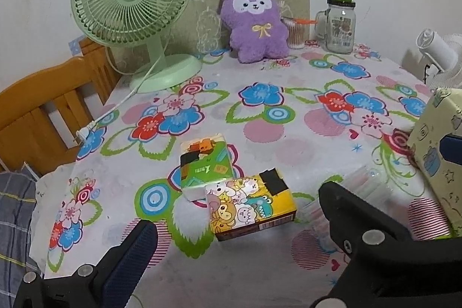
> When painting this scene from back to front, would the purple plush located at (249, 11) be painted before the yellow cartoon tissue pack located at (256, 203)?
Yes.
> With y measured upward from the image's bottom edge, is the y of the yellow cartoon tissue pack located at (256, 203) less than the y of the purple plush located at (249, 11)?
Yes.
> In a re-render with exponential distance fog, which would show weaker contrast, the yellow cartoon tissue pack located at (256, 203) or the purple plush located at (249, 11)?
The purple plush.
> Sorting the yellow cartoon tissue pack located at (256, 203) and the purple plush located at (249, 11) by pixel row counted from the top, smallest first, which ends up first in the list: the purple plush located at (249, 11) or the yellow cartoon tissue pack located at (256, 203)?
The purple plush.
